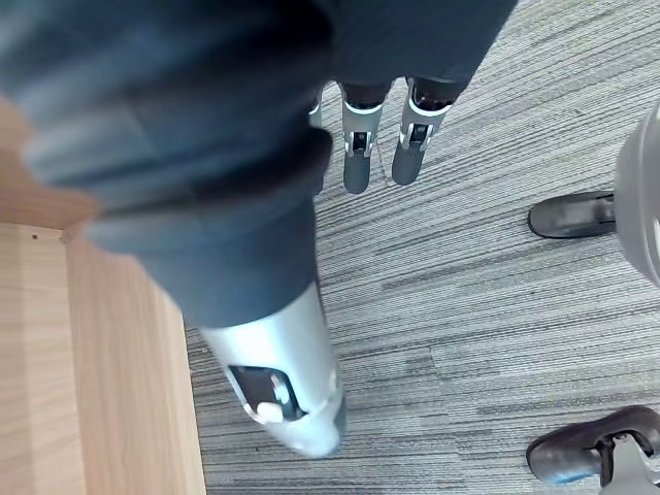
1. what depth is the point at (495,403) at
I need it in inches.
Its depth is about 20.3 inches.
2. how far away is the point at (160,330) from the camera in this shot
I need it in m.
The point at (160,330) sits about 0.757 metres away.
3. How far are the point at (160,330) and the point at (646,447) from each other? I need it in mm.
Around 896 millimetres.
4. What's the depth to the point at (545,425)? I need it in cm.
48.7 centimetres, roughly.
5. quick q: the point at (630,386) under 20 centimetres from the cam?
Nope
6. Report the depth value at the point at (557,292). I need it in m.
It's 0.492 metres away.
